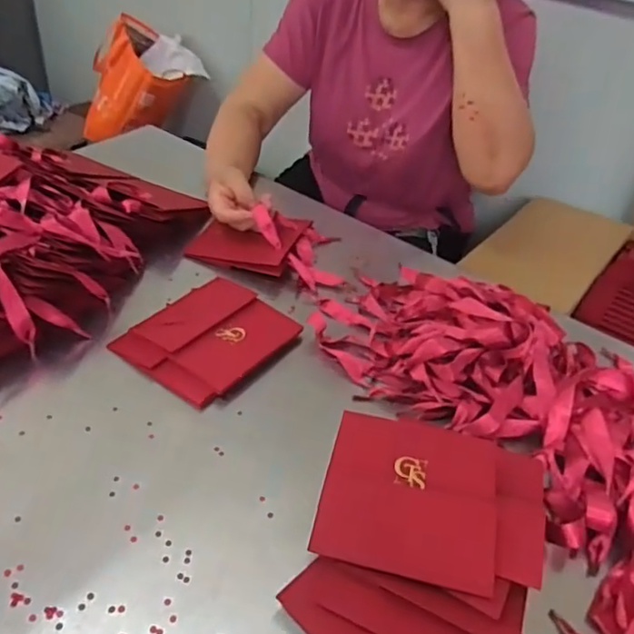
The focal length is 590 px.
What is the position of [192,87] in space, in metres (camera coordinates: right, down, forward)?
(-0.348, -0.640, 1.642)

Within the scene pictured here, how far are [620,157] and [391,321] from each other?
30.40 inches

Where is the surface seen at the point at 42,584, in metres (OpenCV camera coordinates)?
(-0.210, 0.205, 0.451)

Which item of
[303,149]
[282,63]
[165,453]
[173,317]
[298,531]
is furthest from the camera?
[303,149]

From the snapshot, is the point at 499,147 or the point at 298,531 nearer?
the point at 298,531

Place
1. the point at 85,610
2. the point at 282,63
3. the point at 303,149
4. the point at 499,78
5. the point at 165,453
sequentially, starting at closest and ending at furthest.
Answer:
the point at 85,610 < the point at 165,453 < the point at 499,78 < the point at 282,63 < the point at 303,149

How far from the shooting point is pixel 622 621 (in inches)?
18.16

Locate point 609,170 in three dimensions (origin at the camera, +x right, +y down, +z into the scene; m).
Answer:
(0.591, -0.297, 1.190)

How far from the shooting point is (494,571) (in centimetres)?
44.2

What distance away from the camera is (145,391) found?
0.601 m

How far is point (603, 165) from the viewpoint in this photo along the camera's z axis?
119.3 cm

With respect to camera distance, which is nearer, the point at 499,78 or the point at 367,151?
the point at 499,78

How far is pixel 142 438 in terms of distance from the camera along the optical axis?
56.2cm

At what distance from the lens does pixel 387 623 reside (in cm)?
43.1

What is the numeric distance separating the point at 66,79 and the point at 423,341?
194.3 centimetres

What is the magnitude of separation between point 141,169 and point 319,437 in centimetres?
64.8

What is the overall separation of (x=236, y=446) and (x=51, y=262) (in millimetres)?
283

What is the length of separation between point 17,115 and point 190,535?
146.4 centimetres

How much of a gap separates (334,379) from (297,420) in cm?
7.2

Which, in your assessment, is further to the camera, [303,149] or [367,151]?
[303,149]

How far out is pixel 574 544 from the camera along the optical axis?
19.52 inches

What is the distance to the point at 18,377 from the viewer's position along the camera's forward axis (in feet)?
2.028

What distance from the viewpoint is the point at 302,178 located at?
4.271ft
